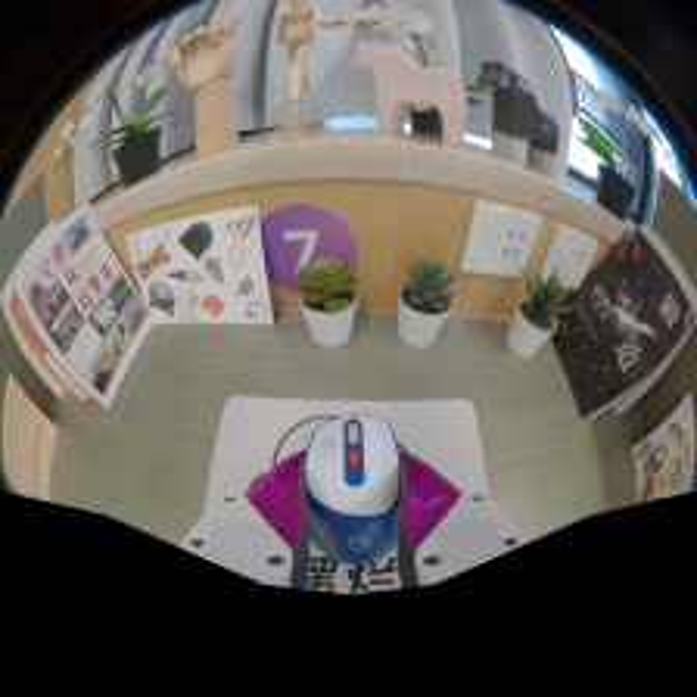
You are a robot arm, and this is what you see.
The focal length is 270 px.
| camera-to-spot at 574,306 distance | 28 cm |
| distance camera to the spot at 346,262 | 27 cm |
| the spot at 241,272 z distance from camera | 29 cm |
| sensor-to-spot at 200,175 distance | 20 cm |
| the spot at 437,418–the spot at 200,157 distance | 40 cm |
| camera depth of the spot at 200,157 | 23 cm |
